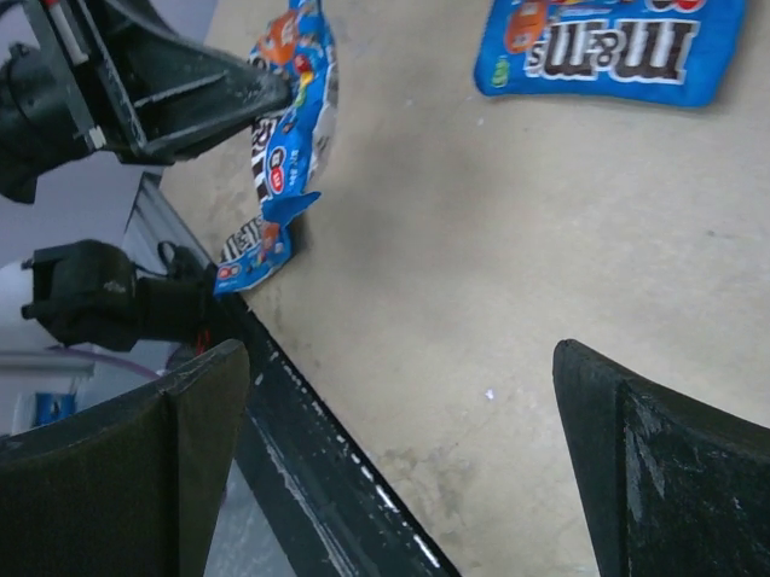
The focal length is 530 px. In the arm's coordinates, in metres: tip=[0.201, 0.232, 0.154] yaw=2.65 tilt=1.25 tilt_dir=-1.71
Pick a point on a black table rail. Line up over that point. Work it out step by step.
Black table rail: at (308, 433)
Spot straight below the gripper: (618, 370)
Error right in the picture ≈ -0.243 m
Error up in the picture ≈ -0.038 m
Picture right, in the arm's axes = (cos(yaw), sin(yaw)) = (cos(2.65), sin(2.65)) = (-0.882, 0.472)
Picture up, in the arm's axes = (-sin(yaw), cos(yaw)) = (-0.472, -0.882)
Move = error right × picture right + error up × picture up = -0.243 × (-0.882, 0.472) + (-0.038) × (-0.472, -0.882) = (0.232, -0.081) m
New position = tip + move = (0.201, 0.232) + (0.232, -0.081) = (0.433, 0.151) m
Distance to move = √(0.232² + (-0.081)²) = 0.246 m
Lined up already (within 0.02 m)? 0.246 ≥ 0.02, so no
